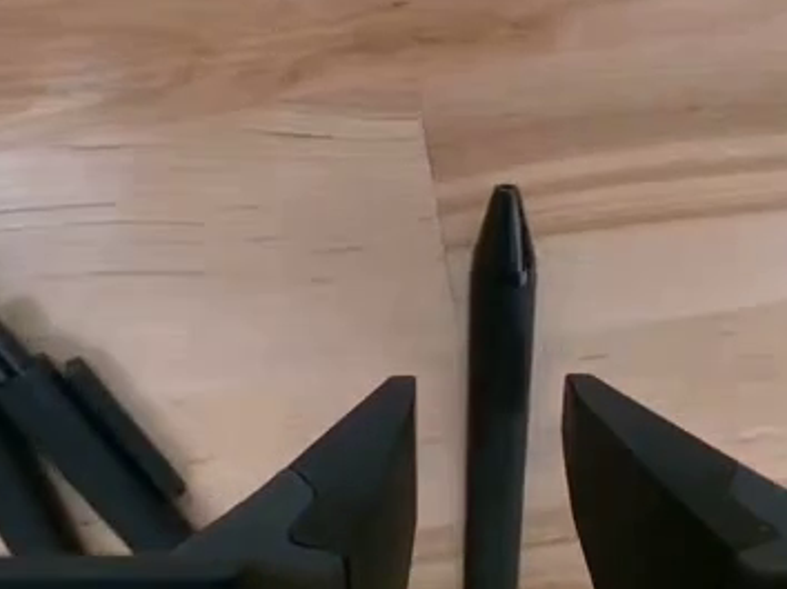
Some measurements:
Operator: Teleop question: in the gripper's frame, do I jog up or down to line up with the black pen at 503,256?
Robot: Move up.
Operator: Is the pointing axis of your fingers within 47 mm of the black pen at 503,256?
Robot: yes
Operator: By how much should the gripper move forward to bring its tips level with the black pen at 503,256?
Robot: The black pen at 503,256: 7 mm.
